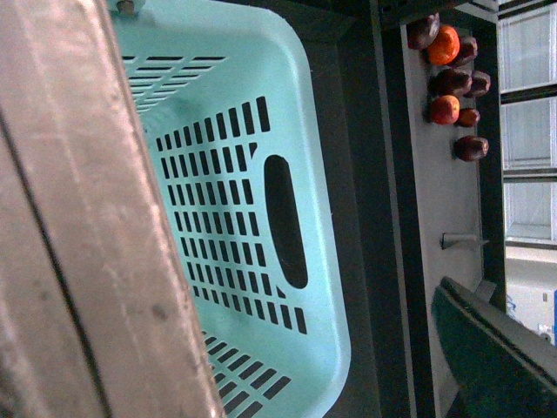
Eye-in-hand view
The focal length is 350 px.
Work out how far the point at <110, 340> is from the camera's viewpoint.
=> In camera coordinates, the point at <110, 340> has a depth of 2.5 inches.
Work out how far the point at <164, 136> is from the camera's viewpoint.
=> In camera coordinates, the point at <164, 136> has a depth of 12.6 inches.
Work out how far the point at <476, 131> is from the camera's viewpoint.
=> In camera coordinates, the point at <476, 131> has a depth of 46.2 inches.
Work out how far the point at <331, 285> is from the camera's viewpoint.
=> In camera coordinates, the point at <331, 285> has a depth of 9.9 inches.
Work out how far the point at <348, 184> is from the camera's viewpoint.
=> In camera coordinates, the point at <348, 184> has a depth of 24.2 inches.
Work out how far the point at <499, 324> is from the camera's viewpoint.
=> In camera coordinates, the point at <499, 324> has a depth of 3.0 inches.
